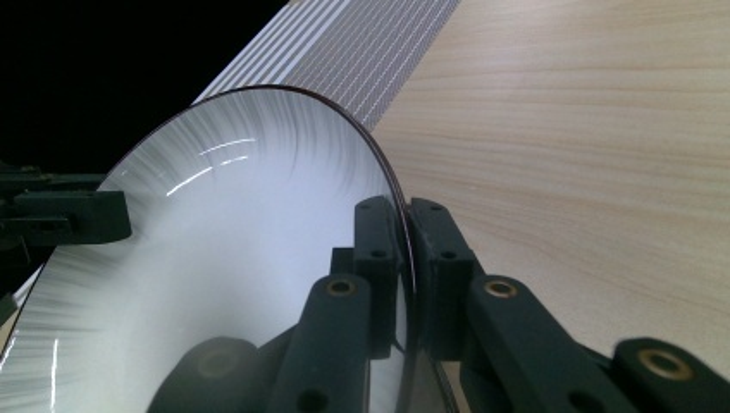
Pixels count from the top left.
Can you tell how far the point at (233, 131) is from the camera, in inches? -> 6.8
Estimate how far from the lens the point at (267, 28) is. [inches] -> 19.0
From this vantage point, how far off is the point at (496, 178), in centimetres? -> 17.3
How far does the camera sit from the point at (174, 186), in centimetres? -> 18.4
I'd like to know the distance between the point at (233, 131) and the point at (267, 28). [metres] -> 0.372
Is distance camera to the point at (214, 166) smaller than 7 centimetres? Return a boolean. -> False
